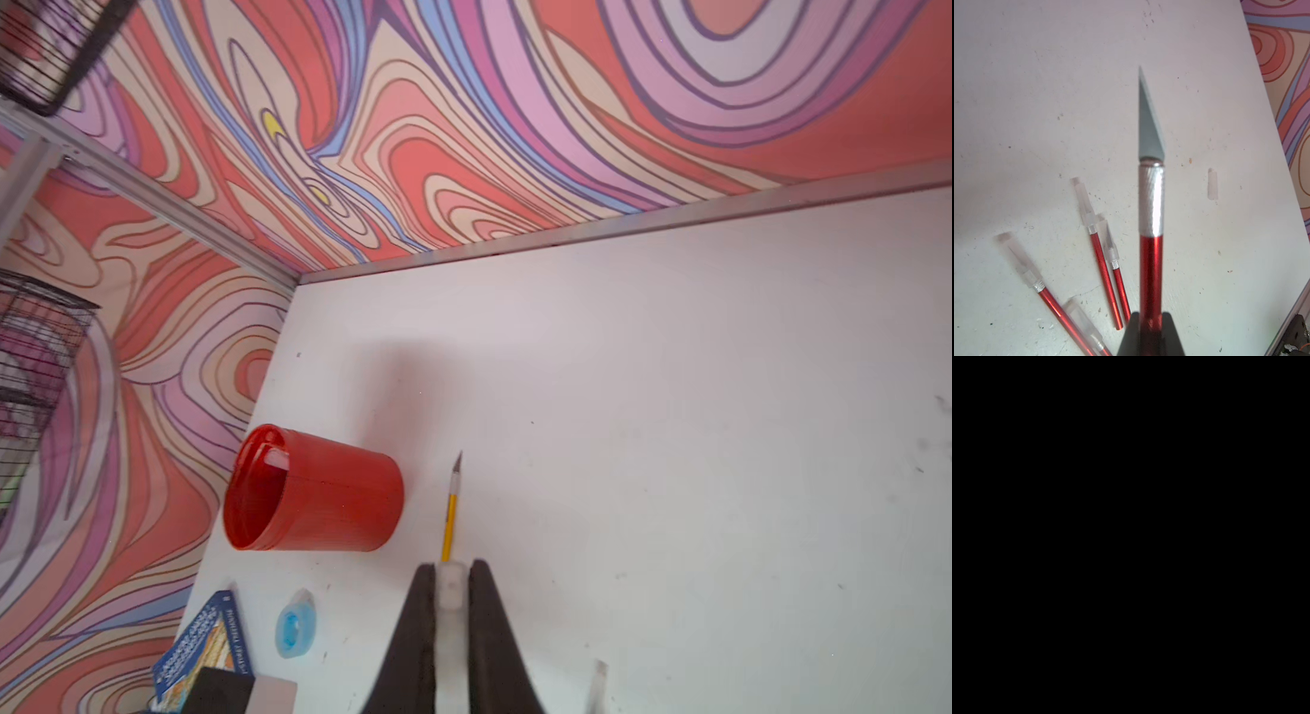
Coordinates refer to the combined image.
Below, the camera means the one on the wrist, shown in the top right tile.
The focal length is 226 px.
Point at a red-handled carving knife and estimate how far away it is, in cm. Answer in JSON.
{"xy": [1150, 245], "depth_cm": 7.2}
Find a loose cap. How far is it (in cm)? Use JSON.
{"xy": [1212, 183], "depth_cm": 34.8}
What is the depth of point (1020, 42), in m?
0.212
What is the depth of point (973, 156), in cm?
17.8
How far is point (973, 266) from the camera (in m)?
0.169
